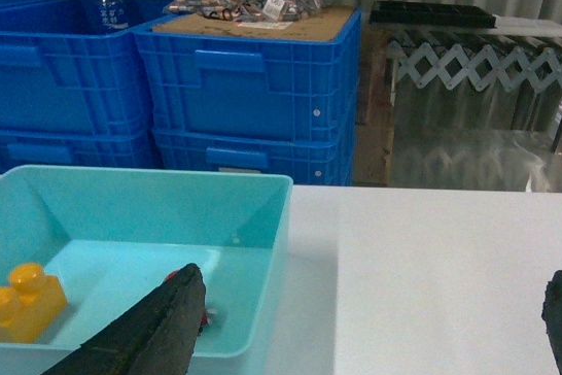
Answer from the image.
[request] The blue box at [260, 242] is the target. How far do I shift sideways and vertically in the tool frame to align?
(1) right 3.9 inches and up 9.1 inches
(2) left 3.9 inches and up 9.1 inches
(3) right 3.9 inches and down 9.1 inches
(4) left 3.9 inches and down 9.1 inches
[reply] (4) left 3.9 inches and down 9.1 inches
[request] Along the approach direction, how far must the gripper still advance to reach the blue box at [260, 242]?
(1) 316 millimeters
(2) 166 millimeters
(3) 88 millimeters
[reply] (1) 316 millimeters
